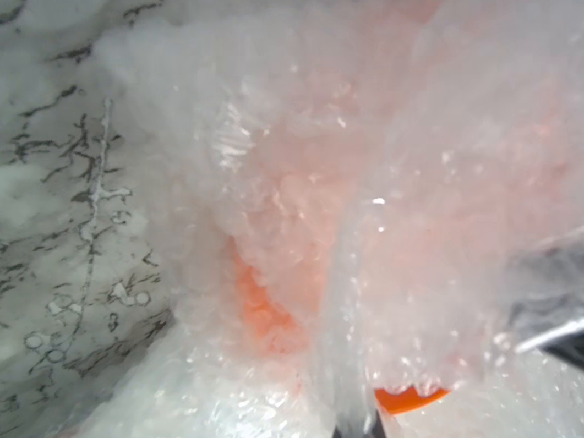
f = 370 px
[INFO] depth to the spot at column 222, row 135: 128 millimeters.
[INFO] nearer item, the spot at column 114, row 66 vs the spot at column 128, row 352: The spot at column 114, row 66.
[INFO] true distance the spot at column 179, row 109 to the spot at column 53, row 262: 61 millimeters.
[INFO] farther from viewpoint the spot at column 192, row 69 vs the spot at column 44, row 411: The spot at column 44, row 411.
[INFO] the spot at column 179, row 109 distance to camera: 124 millimeters.
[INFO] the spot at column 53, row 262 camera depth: 132 millimeters.
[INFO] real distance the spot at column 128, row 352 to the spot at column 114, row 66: 93 millimeters.
